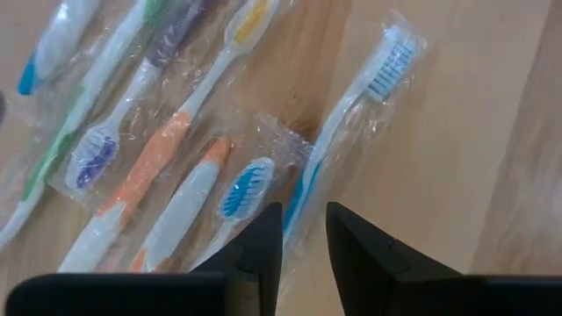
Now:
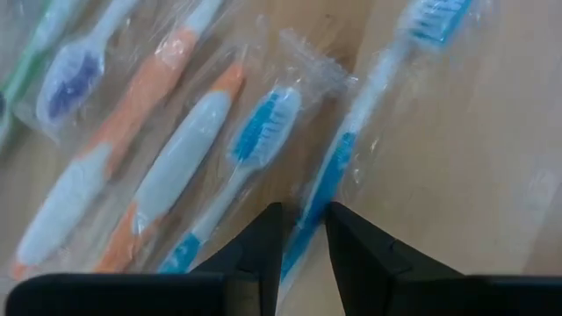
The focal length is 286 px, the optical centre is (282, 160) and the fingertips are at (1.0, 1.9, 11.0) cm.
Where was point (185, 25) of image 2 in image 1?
[181, 112]
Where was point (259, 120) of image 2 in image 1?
[241, 186]
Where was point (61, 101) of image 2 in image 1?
[87, 175]
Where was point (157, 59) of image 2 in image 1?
[160, 138]
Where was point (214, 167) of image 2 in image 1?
[207, 220]
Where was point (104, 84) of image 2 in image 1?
[119, 159]
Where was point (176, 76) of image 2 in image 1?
[175, 150]
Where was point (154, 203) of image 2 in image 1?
[159, 249]
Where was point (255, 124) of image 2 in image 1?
[238, 188]
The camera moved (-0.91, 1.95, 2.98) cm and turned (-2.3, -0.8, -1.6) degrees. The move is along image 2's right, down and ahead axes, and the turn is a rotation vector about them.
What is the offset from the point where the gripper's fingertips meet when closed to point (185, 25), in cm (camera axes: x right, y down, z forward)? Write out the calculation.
Same point in image 1: (181, 112)
Lens distortion: small
With the camera's turn undone = (181, 112) rotated by (2.3, 0.8, 1.6) degrees = (186, 98)
Disparity in y = 98 - 25 = 73 px
Pixels from centre = 98 - 160 = -62 px
Depth = (focal length · move down - pixels from centre · move ahead) / disparity = (286 · 1.95 - (-62) · 2.98) / 73 = (557.7 - (-184.76)) / 73 = 742.46 / 73 = 10.2 cm
Right of the camera = (x - centre x) · depth / focal length = (185 - 282) · 10.2 / 286 = -3.5 cm
Down from the camera = (y - centre y) · depth / focal length = (25 - 160) · 10.2 / 286 = -4.8 cm
From the fingertips = (right, down, depth) - fingertips = (-3.5, -4.8, 10.2) - (1.0, 1.9, 11.0) = (-4.5, -6.7, -0.8) cm
If I closed now, would that point be between the fingertips? no
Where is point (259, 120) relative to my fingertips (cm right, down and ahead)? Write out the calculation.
Same point in image 1: (241, 186)
Lens distortion: small
With the camera's turn undone = (241, 186) rotated by (2.3, 0.8, 1.6) degrees = (245, 173)
Disparity in y = 173 - 120 = 53 px
Pixels from centre = 173 - 160 = 13 px
Depth = (focal length · move down - pixels from centre · move ahead) / disparity = (286 · 1.95 - 13 · 2.98) / 53 = (557.7 - 38.74) / 53 = 518.96 / 53 = 9.8 cm
Right of the camera = (x - centre x) · depth / focal length = (259 - 282) · 9.8 / 286 = -0.8 cm
Down from the camera = (y - centre y) · depth / focal length = (120 - 160) · 9.8 / 286 = -1.4 cm
From the fingertips = (right, down, depth) - fingertips = (-0.8, -1.4, 9.8) - (1.0, 1.9, 11.0) = (-1.8, -3.3, -1.2) cm
If I closed now, would that point be between the fingertips? no
